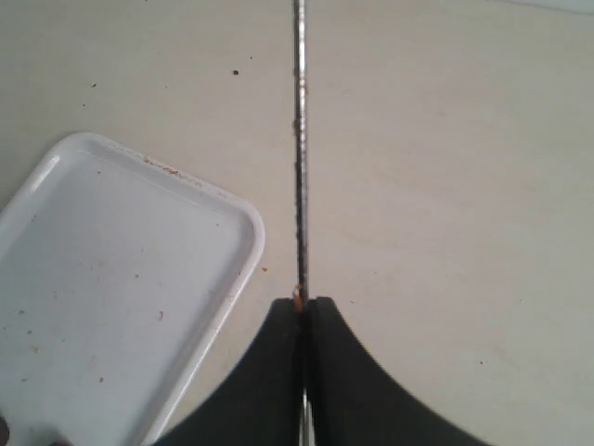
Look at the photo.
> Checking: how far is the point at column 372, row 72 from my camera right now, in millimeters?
340 millimeters
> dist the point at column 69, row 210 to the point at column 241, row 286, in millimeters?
155 millimeters
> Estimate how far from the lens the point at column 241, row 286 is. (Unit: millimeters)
277 millimeters
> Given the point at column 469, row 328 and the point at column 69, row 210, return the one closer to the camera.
the point at column 469, row 328
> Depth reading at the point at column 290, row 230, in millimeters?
298 millimeters
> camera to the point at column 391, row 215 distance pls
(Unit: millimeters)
288 millimeters
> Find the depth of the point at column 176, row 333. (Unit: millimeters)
284 millimeters
